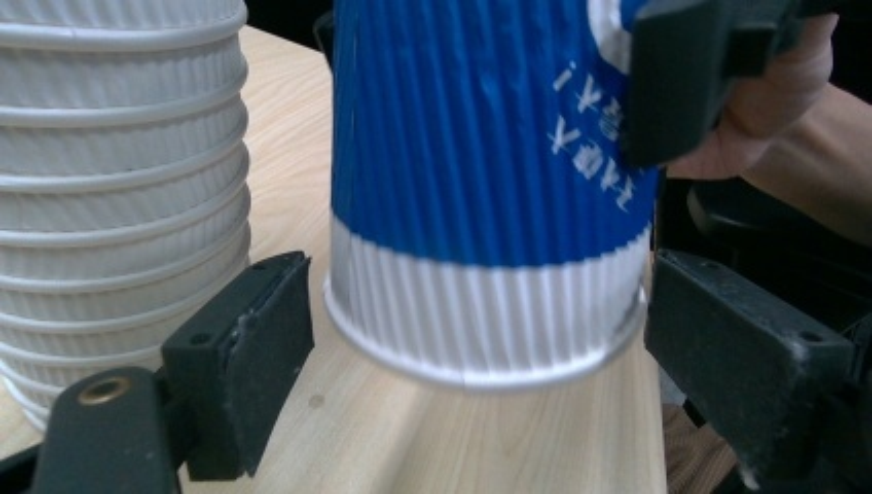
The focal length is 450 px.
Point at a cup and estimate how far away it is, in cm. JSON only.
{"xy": [492, 204], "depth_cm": 7.0}
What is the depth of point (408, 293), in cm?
7.9
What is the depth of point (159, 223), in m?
0.109
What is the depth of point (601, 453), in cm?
19.7
